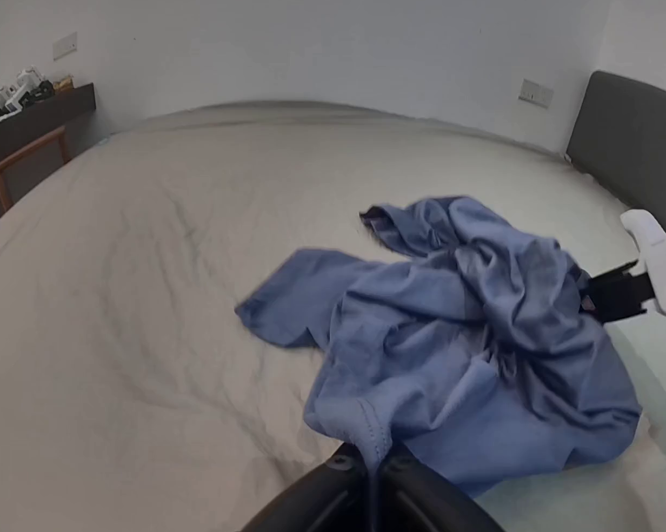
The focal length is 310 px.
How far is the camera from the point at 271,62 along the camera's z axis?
1.07 meters

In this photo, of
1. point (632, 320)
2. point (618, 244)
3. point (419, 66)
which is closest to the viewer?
point (632, 320)

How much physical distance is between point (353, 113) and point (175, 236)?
0.84m

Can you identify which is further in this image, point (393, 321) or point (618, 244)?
point (618, 244)

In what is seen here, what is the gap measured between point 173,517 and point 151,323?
18.0 centimetres

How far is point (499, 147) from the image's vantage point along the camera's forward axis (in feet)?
2.82

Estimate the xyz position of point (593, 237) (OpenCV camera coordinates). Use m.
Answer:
(0.499, -0.076, 0.454)

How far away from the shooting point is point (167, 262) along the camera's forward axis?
1.108 feet

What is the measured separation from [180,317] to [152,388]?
7.7 centimetres

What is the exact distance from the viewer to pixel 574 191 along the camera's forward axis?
25.77 inches

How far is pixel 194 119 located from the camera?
3.171ft

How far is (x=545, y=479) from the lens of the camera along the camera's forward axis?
0.15m

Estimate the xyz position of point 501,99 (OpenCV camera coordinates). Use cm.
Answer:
(70.6, -76.9, 111.0)

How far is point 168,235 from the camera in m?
0.39

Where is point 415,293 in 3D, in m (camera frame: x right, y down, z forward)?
(0.072, 0.023, 0.261)

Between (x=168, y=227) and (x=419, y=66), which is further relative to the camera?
(x=419, y=66)

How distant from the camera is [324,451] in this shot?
0.18m

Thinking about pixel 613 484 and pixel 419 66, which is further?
pixel 419 66

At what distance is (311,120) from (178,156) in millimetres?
418

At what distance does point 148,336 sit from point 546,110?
5.390 ft

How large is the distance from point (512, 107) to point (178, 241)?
1419 mm

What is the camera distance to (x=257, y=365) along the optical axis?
0.24 metres

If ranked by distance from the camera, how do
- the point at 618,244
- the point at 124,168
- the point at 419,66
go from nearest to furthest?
the point at 618,244 → the point at 124,168 → the point at 419,66
